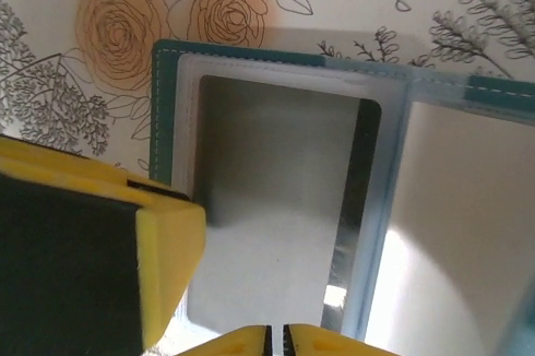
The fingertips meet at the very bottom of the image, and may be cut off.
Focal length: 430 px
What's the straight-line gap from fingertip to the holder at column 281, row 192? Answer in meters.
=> about 0.045 m
